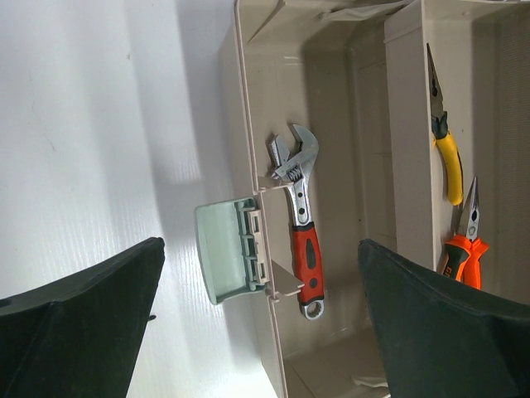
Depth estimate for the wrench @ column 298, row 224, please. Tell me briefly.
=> Close to 0.405 metres.
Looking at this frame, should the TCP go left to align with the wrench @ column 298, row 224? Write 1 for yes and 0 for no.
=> 0
